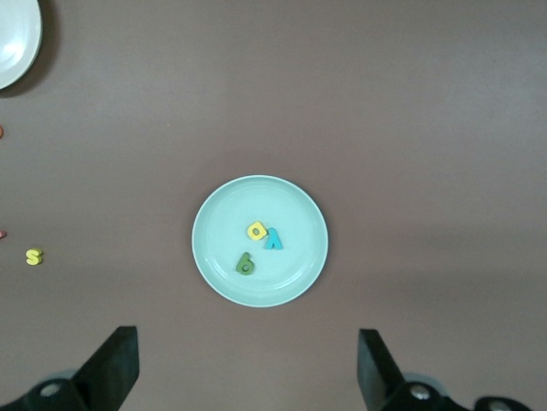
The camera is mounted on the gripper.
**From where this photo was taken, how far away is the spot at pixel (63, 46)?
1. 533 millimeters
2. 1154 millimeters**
1

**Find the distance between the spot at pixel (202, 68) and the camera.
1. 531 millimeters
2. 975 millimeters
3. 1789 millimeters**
1

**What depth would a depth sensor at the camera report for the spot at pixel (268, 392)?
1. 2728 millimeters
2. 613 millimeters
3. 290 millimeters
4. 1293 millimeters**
2

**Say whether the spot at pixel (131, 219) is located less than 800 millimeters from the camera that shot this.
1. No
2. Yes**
2

